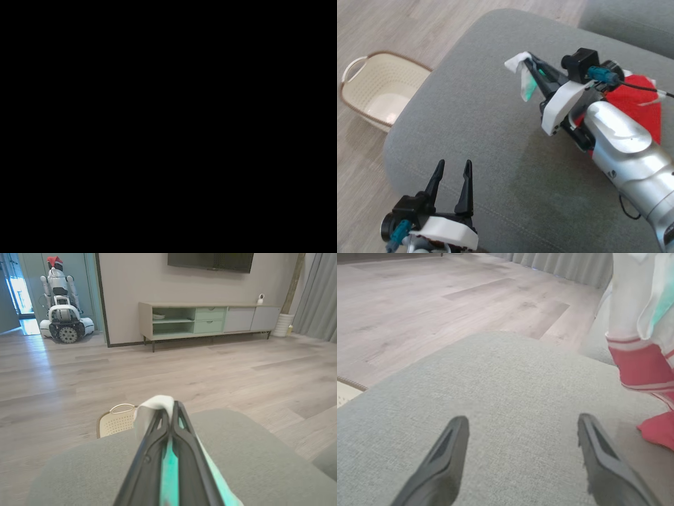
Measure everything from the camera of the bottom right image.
Q1. Distance, the surface at (425, 316) to the surface at (551, 462)?
A1. Best guess: 1.405 m.

Q2. At what distance from the camera does the surface at (605, 397) appear?
A2. About 0.387 m from the camera.

Q3. Depth order question: does the surface at (576, 477) come after the surface at (562, 272) going away from the camera?
A3. nope

Q4. Work out how far the surface at (536, 284) is from the camera's viewpoint.
A4. Its depth is about 2.910 m.

